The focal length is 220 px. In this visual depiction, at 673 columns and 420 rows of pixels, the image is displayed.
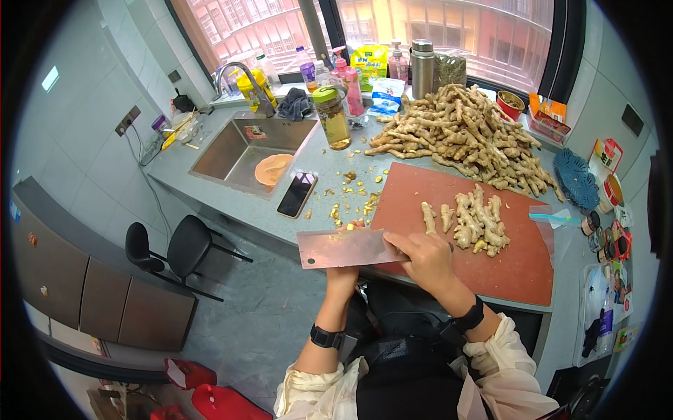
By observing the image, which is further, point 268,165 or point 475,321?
point 268,165

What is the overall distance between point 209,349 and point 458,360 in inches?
64.33

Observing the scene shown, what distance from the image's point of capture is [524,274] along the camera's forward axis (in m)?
0.347

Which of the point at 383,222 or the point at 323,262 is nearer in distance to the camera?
the point at 323,262

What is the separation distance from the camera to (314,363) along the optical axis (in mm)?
317

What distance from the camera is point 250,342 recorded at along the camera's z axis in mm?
1118

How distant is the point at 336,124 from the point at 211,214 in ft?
5.094

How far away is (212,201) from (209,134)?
1.680 feet

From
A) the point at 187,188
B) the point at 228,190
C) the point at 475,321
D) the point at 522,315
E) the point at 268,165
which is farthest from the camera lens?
the point at 268,165

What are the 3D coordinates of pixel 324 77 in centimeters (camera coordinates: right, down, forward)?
(-5.1, -48.1, 70.7)

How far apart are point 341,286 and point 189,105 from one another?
1.522 m

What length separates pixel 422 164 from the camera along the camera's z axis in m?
0.588

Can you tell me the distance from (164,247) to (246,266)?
0.920m

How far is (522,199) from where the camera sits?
0.435 metres

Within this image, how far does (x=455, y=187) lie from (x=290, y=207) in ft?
1.499

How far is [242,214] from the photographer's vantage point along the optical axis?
63.7cm

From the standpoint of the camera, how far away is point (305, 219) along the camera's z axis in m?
0.578

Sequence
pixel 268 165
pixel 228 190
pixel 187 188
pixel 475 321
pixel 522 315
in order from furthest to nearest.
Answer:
pixel 268 165, pixel 187 188, pixel 228 190, pixel 522 315, pixel 475 321

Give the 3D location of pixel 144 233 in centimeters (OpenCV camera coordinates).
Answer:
(-120.8, 17.8, 92.4)

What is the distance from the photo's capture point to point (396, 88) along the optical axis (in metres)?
0.692

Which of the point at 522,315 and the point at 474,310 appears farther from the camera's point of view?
the point at 522,315

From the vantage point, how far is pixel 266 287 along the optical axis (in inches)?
52.00

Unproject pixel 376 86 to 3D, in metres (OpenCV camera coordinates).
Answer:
(0.149, -0.452, 0.718)
